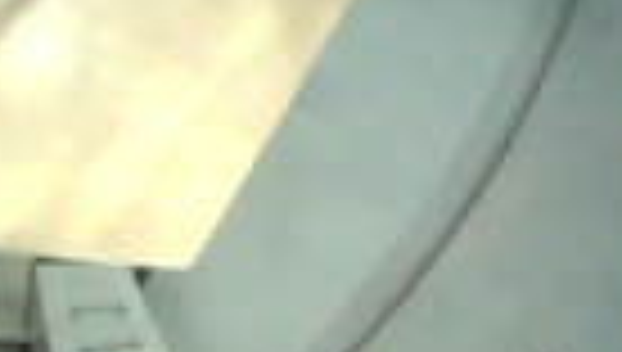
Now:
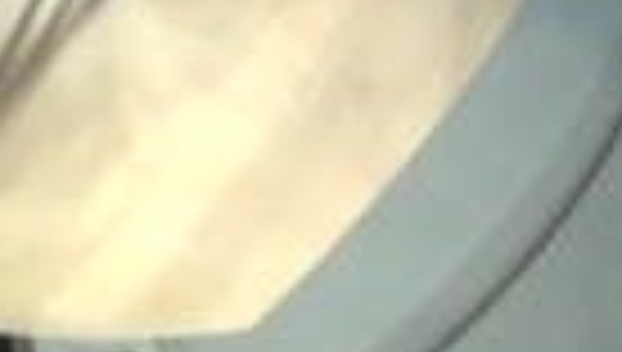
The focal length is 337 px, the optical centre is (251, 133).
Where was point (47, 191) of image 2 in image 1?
[19, 139]
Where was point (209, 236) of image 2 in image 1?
[122, 172]
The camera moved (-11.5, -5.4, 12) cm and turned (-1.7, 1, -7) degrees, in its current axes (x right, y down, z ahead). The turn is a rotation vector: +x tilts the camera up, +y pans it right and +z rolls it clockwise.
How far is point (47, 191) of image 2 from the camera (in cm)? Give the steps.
Match in image 1: (19, 139)
Lens distortion: too large to triangulate
Estimated depth: about 13.7 cm
